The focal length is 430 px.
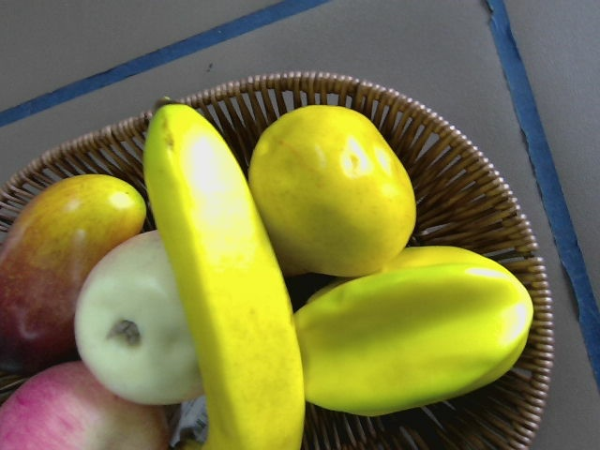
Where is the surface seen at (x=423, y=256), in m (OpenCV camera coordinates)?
(0.050, 0.013, 0.177)

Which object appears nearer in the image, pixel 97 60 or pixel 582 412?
pixel 582 412

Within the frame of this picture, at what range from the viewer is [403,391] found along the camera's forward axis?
16.2cm

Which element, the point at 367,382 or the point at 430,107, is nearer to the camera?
the point at 367,382

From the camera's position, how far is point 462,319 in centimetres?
16.1

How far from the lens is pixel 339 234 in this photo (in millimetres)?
165

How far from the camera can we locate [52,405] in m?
0.189

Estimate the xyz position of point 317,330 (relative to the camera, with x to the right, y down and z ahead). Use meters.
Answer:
(0.007, 0.043, 0.175)

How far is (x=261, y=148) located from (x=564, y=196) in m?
0.155

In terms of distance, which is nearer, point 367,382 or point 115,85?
point 367,382

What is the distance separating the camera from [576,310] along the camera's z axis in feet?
0.707

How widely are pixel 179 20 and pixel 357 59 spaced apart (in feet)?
0.372

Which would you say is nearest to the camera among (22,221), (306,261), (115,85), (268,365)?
(268,365)

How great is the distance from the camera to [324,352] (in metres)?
0.173

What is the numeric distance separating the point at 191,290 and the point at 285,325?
3.8 cm

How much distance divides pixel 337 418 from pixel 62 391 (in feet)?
0.443

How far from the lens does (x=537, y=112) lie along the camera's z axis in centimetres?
22.1

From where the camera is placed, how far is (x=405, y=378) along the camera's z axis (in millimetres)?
162

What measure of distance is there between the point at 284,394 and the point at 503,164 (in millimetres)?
159

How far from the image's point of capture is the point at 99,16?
0.277 m

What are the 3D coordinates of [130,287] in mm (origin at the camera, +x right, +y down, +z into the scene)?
(-70, 26, 178)

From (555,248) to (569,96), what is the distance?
0.078 m

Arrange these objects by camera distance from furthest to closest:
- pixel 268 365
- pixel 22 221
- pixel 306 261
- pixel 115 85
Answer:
pixel 115 85 → pixel 22 221 → pixel 306 261 → pixel 268 365
